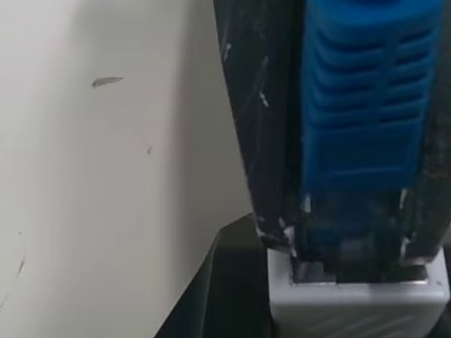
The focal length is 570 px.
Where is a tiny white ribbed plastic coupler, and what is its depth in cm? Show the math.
Position in the image: (354, 325)
Edge pixels: (275, 325), (434, 325)
Apparent size = 434 - 275 = 159 px
True size ~ 1.9 cm
Depth = focal length * true size / apparent size = 570 * 1.9 / 159 = 6.8 cm
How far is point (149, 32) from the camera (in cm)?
14.8
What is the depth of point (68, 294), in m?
0.102
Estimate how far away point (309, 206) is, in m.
0.060
